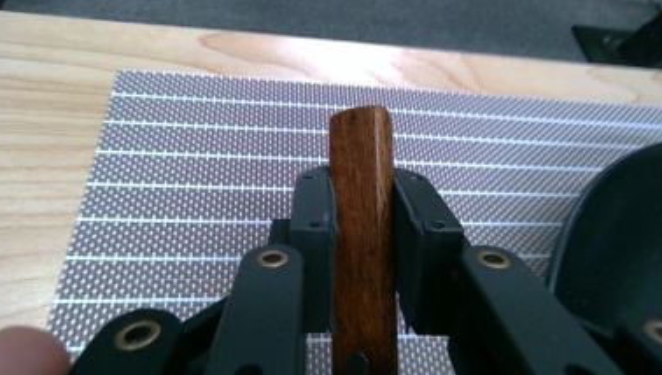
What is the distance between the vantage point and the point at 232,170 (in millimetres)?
140

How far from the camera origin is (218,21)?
1.073 meters

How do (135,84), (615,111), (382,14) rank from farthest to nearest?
(382,14), (615,111), (135,84)

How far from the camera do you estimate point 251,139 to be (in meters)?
0.147

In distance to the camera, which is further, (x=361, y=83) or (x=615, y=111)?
(x=615, y=111)

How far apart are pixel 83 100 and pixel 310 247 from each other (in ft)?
0.402

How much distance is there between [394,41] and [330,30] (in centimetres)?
20.2

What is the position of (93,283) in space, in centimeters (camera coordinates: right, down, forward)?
(-7.3, 2.9, 11.5)

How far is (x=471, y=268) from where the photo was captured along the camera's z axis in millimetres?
69

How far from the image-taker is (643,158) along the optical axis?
138 mm

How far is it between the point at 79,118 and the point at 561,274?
0.172 metres

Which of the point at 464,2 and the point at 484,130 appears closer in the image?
the point at 484,130

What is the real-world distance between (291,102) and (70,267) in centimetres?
9.8

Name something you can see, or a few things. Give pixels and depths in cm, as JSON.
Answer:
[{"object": "wooden handle", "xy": [361, 232], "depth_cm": 8.9}]

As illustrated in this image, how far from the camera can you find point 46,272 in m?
0.114

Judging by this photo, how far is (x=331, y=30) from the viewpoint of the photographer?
1.135 metres

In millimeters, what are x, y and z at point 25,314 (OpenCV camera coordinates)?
(-88, 37, 108)

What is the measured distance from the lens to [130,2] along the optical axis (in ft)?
3.439
